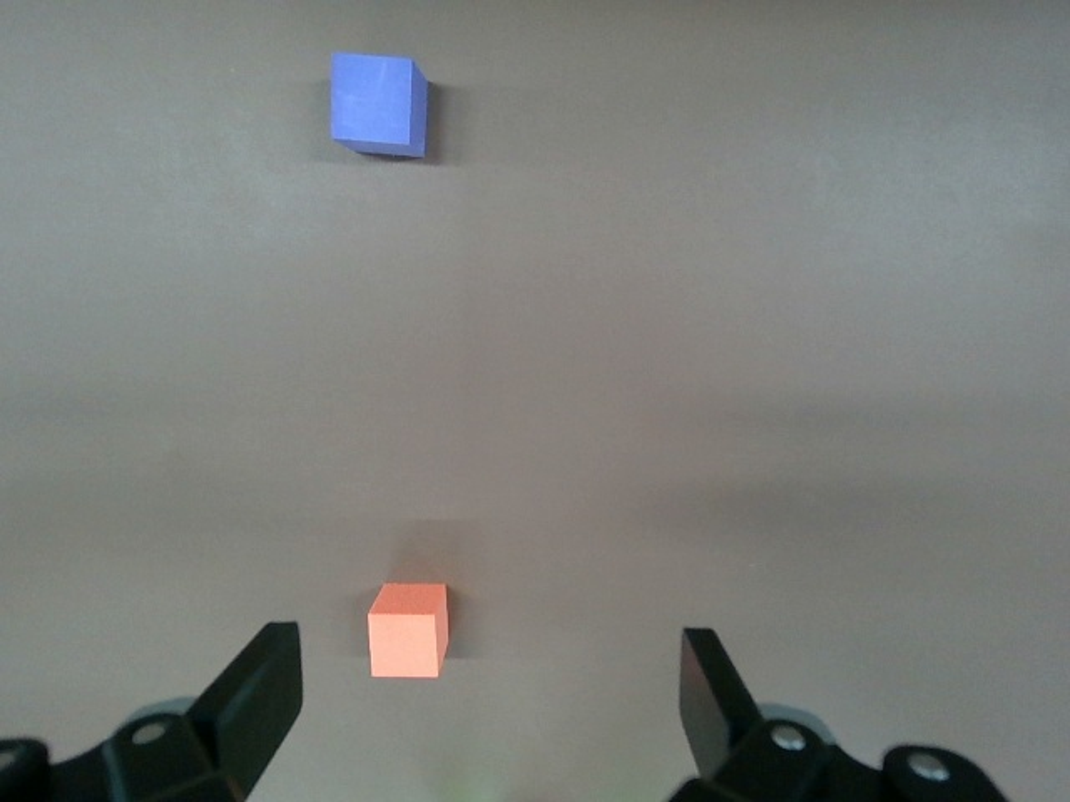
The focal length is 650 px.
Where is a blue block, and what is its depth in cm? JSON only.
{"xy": [377, 91], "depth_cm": 47.6}
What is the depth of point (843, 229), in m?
0.55
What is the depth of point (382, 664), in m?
0.58
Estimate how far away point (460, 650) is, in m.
0.64
